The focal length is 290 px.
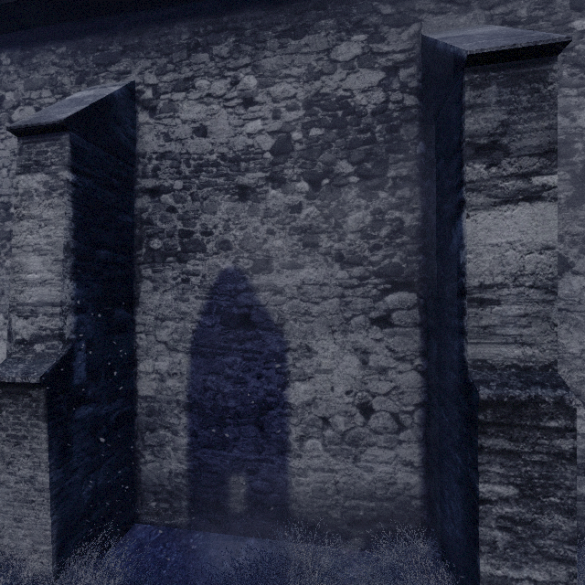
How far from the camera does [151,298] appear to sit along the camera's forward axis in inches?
153

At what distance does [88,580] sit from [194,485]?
1263 millimetres

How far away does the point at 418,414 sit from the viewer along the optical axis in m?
3.33

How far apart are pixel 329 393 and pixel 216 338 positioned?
61.5 inches

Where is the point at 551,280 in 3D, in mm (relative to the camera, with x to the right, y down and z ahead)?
(1914, -91, 2160)

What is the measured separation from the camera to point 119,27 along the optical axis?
157 inches

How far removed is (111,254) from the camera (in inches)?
140

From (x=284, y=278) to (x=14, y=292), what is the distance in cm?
282

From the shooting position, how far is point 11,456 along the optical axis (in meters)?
2.84

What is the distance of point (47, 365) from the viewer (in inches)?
111

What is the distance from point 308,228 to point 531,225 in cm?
211

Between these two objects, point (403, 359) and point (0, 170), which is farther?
point (0, 170)

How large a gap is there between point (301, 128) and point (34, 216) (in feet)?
10.1

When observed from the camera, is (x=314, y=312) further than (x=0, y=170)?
No

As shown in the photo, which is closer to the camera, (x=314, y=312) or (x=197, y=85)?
(x=314, y=312)

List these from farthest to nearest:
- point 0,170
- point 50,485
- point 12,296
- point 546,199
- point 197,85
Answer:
point 0,170 → point 197,85 → point 12,296 → point 50,485 → point 546,199

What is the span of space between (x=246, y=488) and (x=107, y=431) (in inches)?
71.3

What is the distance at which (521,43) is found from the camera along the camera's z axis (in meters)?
2.12

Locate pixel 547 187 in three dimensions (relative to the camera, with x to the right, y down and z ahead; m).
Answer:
(1.89, -0.78, 2.17)

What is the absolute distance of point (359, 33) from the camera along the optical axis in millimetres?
3457

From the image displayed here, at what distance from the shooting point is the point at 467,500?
2.30 metres

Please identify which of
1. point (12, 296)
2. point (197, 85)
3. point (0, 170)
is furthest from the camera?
point (0, 170)

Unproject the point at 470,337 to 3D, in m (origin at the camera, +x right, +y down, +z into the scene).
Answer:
(1.37, 0.35, 2.25)
